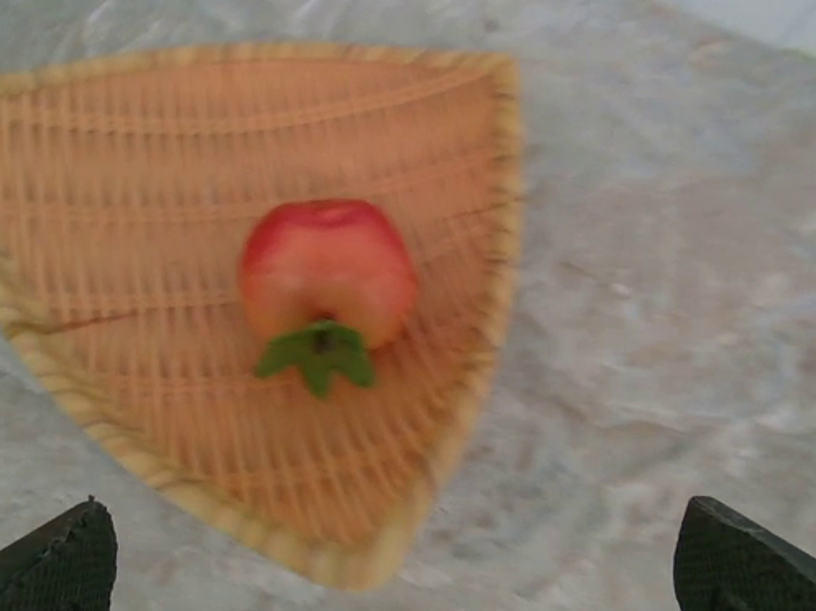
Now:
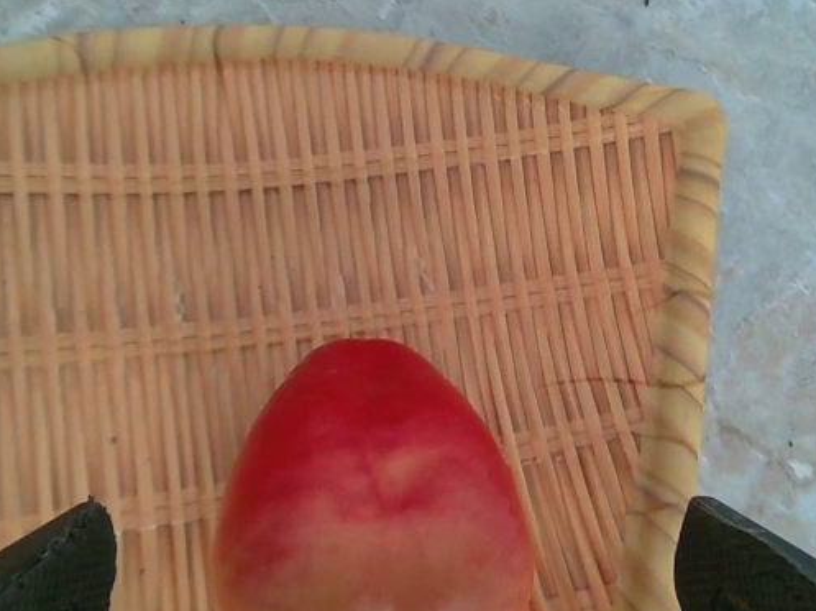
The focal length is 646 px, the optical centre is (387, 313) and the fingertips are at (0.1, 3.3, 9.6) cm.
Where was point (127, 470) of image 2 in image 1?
[185, 278]
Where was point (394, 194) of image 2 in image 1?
[333, 129]
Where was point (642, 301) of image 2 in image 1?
[481, 169]
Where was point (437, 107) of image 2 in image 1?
[354, 79]
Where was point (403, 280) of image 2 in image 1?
[342, 177]
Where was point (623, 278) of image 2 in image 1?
[469, 160]
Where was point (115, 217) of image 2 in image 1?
[171, 147]
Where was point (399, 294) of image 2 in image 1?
[340, 185]
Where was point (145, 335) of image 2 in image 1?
[191, 210]
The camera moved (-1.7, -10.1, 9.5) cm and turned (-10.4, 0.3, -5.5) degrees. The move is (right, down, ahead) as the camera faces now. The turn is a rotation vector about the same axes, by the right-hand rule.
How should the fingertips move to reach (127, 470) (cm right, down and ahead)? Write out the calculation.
In image 1: (185, 278)
Lens distortion: small
Without the rotation = (185, 278) rotated by (10.4, -0.3, 5.5) degrees = (185, 138)
Shift in y = 138 - 470 = -332 px
Pixels from centre = 138 - 313 = -175 px
Depth = (focal length * move down - pixels from centre * move ahead) / shift = (646 * (-10.1) - (-175) * 9.5) / (-332) = (-6524.6 - (-1662.5)) / (-332) = -4862.1 / (-332) = 14.6 cm
Right of the camera = (x - centre x) * depth / focal length = (127 - 387) * 14.6 / 646 = -5.9 cm
Down from the camera = (y - centre y) * depth / focal length = (470 - 313) * 14.6 / 646 = 3.5 cm
From the fingertips = (right, down, depth) - fingertips = (-5.9, 3.5, 14.6) - (0.1, 3.3, 9.6) = (-6.0, 0.2, 5.0) cm
Would the fingertips close on that exact spot? no
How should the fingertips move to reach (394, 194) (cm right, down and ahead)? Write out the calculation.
In image 1: (333, 129)
Lens distortion: small
Without the rotation = (333, 129) rotated by (10.4, -0.3, 5.5) degrees = (351, -11)
Shift in y = -11 - 194 = -205 px
Pixels from centre = -11 - 313 = -324 px
Depth = (focal length * move down - pixels from centre * move ahead) / shift = (646 * (-10.1) - (-324) * 9.5) / (-205) = (-6524.6 - (-3078)) / (-205) = -3446.6 / (-205) = 16.8 cm
Right of the camera = (x - centre x) * depth / focal length = (394 - 387) * 16.8 / 646 = 0.2 cm
Down from the camera = (y - centre y) * depth / focal length = (194 - 313) * 16.8 / 646 = -3.1 cm
From the fingertips = (right, down, depth) - fingertips = (0.2, -3.1, 16.8) - (0.1, 3.3, 9.6) = (0.1, -6.4, 7.2) cm
Would the fingertips close on that exact spot? no
